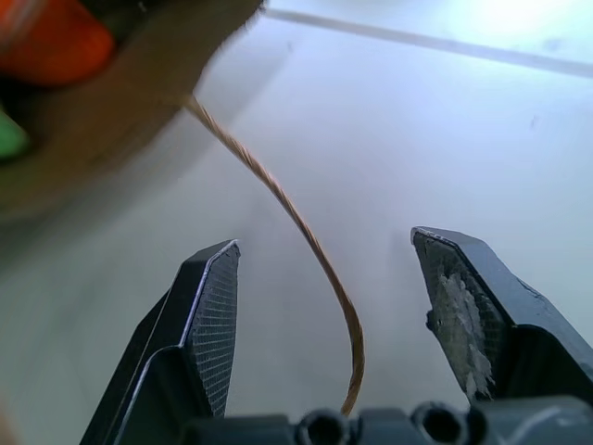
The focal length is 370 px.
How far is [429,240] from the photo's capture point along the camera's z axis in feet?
0.291

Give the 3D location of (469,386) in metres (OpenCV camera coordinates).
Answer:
(0.035, 0.032, 0.071)

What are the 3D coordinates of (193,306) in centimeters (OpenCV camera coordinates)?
(-1.8, 1.5, 6.7)

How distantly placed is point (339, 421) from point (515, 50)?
0.189 metres

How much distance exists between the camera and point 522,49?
0.172m

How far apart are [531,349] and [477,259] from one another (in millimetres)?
18

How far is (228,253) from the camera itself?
8.9 centimetres

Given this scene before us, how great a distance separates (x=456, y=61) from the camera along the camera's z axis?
0.172 meters

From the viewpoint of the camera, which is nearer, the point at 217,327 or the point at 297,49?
the point at 217,327

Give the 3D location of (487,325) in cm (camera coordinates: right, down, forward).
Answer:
(3.5, 1.9, 6.5)

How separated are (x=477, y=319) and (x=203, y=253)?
58 mm

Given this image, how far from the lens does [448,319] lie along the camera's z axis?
0.079m

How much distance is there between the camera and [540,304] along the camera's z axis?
6.2 centimetres

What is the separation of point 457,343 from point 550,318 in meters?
0.019

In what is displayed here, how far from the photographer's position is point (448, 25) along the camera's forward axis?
7.44 inches

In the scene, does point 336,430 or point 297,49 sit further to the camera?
point 297,49

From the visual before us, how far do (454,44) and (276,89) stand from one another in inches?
3.63

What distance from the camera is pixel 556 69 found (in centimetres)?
16.3

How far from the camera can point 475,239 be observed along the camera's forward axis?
7.7 centimetres

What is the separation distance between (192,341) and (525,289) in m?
0.060
